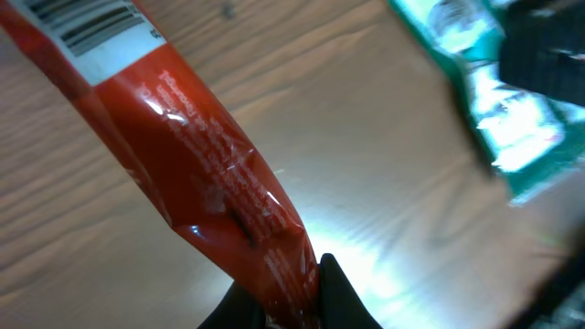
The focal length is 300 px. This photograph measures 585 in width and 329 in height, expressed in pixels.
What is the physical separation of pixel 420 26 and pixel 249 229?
286 mm

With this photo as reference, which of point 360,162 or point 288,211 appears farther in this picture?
point 360,162

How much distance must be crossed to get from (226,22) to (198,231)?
0.23 meters

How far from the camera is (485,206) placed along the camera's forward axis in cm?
33.6

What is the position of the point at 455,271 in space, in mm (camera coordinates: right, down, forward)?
(182, 121, 334)

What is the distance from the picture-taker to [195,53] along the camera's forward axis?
0.25 meters

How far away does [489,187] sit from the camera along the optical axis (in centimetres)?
33.5

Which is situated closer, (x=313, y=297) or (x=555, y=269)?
(x=313, y=297)

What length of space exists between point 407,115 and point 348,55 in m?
0.09

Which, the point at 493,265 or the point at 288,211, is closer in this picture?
the point at 288,211

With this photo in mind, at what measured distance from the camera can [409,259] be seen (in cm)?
31.8

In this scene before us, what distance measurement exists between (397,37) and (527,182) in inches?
7.86

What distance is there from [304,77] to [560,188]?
0.35 m

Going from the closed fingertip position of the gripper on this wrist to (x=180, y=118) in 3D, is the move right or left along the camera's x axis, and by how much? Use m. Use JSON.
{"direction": "left", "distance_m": 0.021}

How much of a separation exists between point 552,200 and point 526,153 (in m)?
0.12

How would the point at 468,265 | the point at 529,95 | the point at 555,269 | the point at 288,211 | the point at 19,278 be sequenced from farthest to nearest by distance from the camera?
the point at 555,269, the point at 468,265, the point at 529,95, the point at 19,278, the point at 288,211

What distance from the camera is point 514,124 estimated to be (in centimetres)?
28.5

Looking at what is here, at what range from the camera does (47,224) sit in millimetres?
232

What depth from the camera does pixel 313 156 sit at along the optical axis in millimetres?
280

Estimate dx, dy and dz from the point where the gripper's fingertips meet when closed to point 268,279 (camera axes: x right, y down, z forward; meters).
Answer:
(-0.005, -0.009, -0.030)

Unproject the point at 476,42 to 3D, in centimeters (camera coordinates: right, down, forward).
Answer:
(16.7, -11.3, 27.1)

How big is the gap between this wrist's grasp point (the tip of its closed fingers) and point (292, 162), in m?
0.18

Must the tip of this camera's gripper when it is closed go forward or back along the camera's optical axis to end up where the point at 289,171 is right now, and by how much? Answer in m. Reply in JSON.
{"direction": "forward", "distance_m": 0.181}

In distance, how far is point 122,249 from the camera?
9.72 inches

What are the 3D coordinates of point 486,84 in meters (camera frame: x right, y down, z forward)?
(0.179, -0.075, 0.275)

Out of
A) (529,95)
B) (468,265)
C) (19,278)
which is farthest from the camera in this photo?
(468,265)

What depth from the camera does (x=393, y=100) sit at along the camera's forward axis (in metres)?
0.30
